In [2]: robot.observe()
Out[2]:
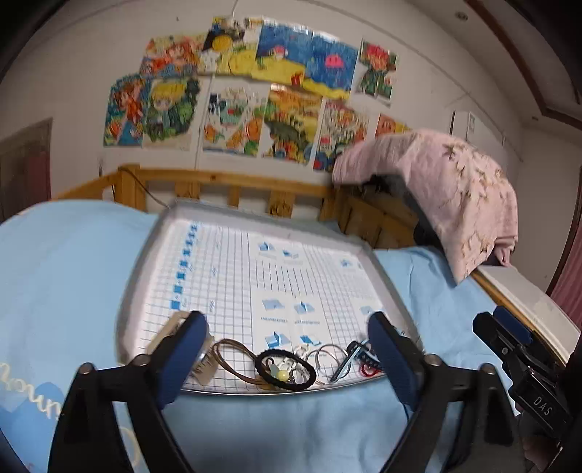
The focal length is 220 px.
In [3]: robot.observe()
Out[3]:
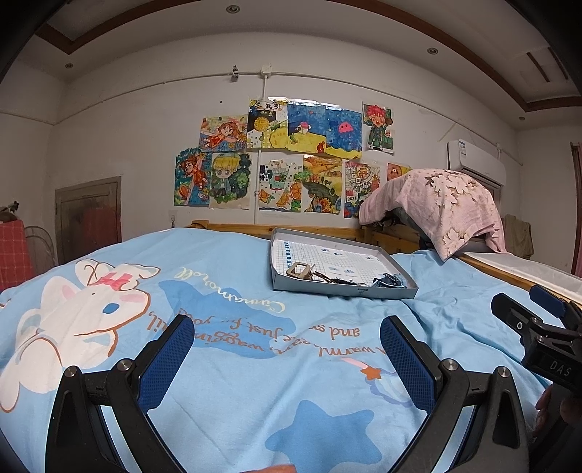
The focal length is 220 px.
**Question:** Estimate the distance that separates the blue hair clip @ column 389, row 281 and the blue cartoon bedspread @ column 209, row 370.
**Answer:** roughly 43 centimeters

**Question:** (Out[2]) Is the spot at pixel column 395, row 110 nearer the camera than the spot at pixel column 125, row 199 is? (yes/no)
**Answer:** no

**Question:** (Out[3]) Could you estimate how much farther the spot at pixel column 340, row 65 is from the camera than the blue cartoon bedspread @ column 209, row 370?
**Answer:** roughly 98 centimeters

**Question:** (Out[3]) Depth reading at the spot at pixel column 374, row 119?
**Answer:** roughly 128 centimeters

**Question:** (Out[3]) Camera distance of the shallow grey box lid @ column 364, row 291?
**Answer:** roughly 45 centimeters

